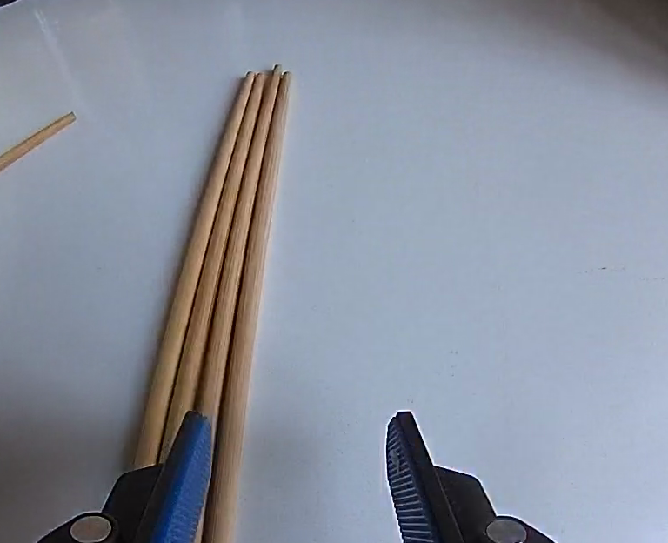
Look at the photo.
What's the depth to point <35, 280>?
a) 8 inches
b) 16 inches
a
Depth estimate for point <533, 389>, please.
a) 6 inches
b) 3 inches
a
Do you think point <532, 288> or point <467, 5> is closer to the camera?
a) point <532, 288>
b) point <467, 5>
a
